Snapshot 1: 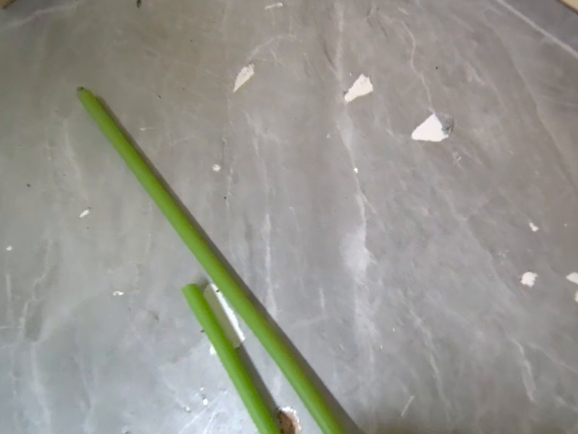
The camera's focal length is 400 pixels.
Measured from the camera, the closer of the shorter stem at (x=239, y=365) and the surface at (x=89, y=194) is the shorter stem at (x=239, y=365).
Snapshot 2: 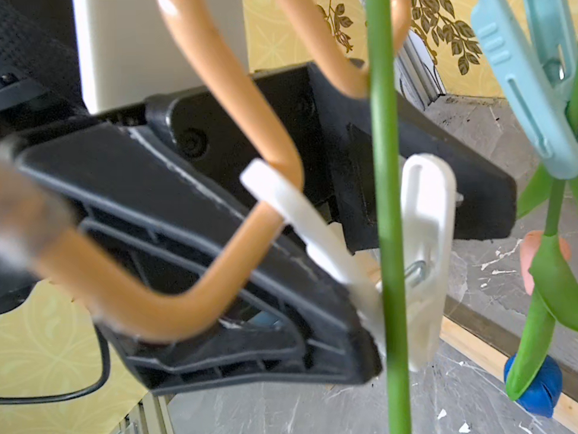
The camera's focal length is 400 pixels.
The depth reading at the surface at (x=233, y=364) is 11.0 cm.
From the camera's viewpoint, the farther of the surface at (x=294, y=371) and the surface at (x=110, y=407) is the surface at (x=110, y=407).
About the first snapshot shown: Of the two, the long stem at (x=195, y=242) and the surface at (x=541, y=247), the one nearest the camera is the surface at (x=541, y=247).
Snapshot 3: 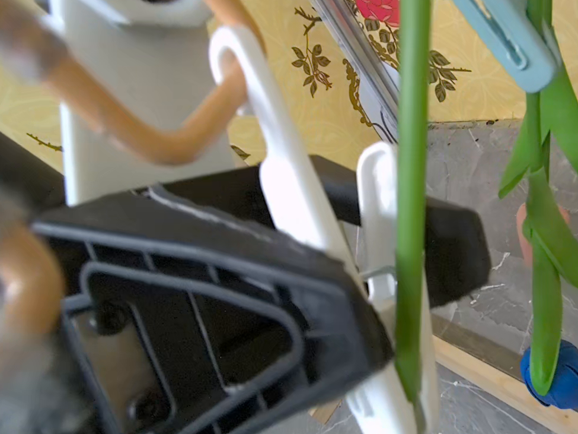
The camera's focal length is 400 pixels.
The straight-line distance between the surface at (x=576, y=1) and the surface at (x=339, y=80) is 44.0 cm.
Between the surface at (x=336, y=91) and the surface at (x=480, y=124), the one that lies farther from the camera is the surface at (x=336, y=91).
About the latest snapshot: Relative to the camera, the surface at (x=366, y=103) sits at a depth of 81.6 cm.
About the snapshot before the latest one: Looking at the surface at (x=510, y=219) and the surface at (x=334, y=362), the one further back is the surface at (x=510, y=219).
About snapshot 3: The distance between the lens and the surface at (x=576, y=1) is 42.9 cm.
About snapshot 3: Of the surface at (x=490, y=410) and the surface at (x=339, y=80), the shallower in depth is the surface at (x=490, y=410).
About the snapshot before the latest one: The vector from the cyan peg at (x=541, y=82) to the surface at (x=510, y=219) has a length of 3.7 cm.
